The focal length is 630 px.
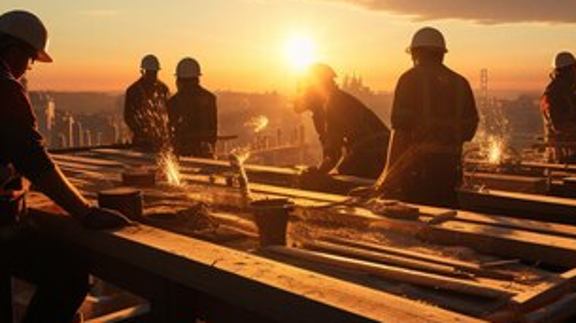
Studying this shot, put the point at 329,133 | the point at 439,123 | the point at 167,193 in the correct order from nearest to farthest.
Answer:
the point at 167,193 < the point at 439,123 < the point at 329,133

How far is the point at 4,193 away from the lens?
13.2ft

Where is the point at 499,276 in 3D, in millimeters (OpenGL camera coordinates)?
(915, -504, -2643)

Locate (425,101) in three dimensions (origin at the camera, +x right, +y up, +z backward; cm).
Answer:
(130, 57, -579)

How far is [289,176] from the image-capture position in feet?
19.8

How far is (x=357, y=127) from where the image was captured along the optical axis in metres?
7.08

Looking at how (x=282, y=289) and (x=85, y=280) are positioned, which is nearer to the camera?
(x=282, y=289)

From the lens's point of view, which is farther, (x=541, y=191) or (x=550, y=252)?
(x=541, y=191)

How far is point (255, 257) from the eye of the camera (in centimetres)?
280

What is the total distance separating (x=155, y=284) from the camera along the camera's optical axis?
328 centimetres

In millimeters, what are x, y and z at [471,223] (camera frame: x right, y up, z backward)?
(1032, -356, -3454)

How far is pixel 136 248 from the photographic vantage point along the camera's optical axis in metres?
3.22

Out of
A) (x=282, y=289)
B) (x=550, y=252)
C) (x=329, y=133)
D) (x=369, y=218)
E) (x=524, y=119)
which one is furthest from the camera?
(x=524, y=119)

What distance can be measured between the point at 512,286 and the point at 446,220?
3.72ft

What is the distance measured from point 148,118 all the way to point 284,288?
9.81 metres

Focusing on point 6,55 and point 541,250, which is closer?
point 541,250

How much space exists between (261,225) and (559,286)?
161cm

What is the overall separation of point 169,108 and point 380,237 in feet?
28.0

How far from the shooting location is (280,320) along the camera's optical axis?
2342 millimetres

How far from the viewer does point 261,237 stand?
3402 millimetres

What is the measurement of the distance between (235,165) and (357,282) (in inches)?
164

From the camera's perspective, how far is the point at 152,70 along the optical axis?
11952 mm

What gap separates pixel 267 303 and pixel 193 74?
9242 millimetres
